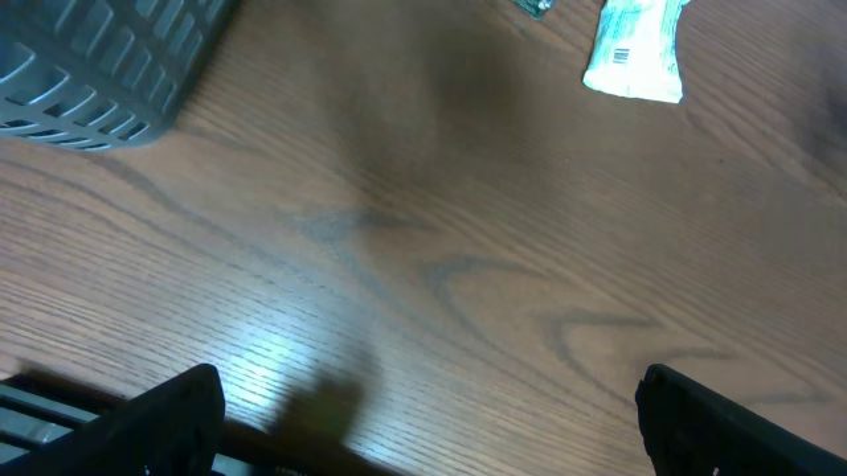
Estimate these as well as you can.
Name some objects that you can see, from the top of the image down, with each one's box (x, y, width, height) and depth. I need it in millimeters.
1. gray plastic basket: [0, 0, 234, 151], 176 mm
2. white plastic packet: [584, 0, 104, 103], 351 mm

